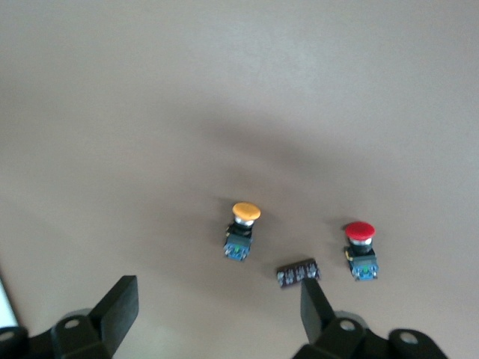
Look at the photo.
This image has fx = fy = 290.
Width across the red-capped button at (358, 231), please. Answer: The red-capped button at (358, 231) is roughly 1.6 in across.
